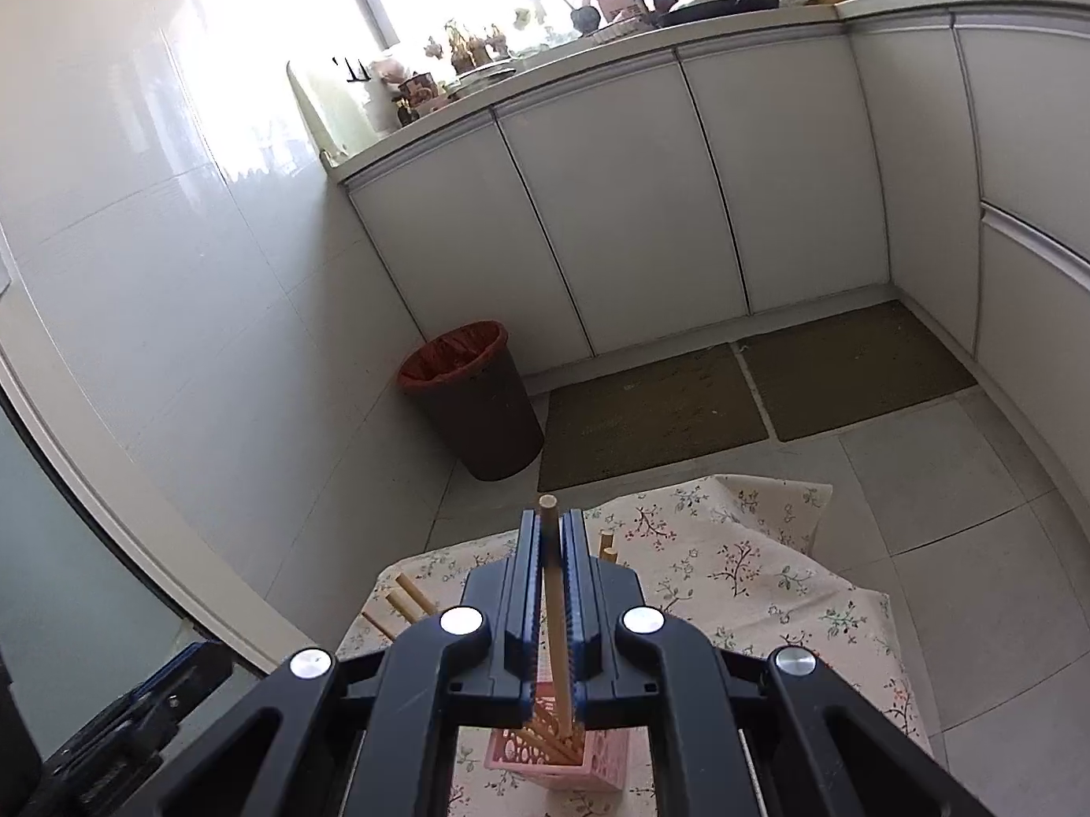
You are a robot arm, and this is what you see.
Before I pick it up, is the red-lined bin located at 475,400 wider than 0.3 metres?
no
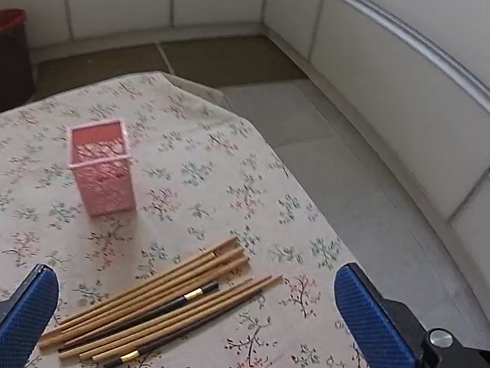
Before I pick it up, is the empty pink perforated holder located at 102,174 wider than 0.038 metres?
yes
